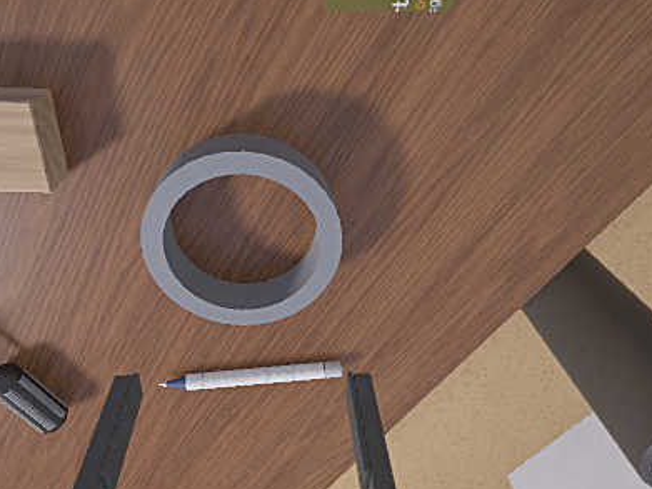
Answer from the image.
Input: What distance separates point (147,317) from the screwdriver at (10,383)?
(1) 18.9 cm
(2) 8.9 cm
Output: 2
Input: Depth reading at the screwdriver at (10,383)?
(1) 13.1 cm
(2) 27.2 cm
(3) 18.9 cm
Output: 2
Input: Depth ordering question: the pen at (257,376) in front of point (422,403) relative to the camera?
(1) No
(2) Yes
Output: 2
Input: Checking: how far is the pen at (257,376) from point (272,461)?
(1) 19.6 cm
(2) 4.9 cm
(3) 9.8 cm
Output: 3
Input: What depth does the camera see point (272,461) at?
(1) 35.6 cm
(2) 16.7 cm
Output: 1
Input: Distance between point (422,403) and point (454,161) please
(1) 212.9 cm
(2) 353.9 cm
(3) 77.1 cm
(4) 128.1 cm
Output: 4
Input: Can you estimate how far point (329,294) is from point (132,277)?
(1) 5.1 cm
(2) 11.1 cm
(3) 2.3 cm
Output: 2
